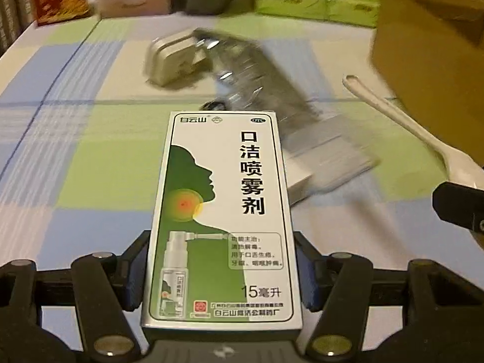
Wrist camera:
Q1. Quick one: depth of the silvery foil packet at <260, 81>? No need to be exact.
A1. About 36 centimeters.

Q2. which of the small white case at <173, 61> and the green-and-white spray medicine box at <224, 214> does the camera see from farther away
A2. The small white case, it's more distant.

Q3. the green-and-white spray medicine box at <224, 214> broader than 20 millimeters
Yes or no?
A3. Yes.

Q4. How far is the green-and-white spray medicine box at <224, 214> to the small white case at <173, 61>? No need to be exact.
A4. roughly 31 centimeters

